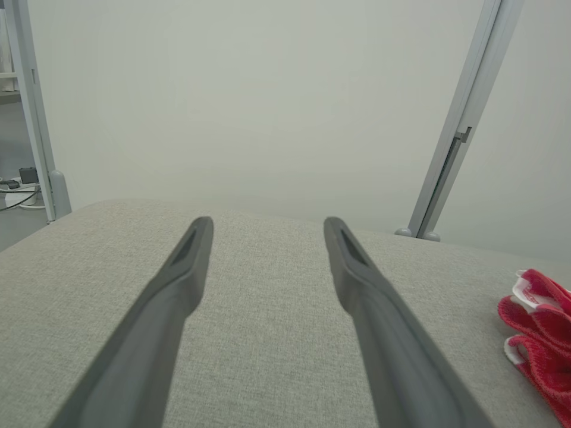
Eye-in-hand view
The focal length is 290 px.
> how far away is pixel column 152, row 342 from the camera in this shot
about 6.2 cm
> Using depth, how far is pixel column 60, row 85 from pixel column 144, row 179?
about 31.5 cm
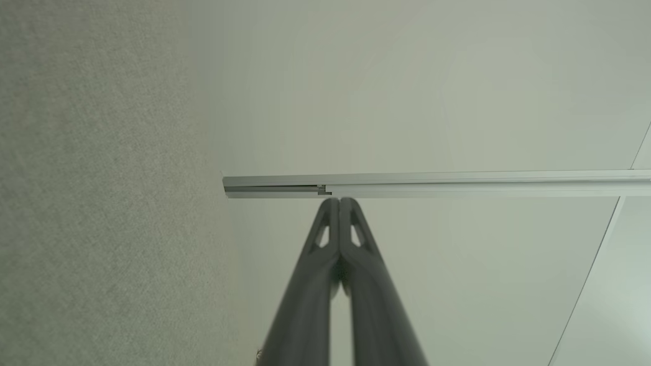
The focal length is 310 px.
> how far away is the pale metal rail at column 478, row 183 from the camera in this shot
about 73.5 cm
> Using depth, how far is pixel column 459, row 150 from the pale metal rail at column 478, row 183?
about 10.8 cm
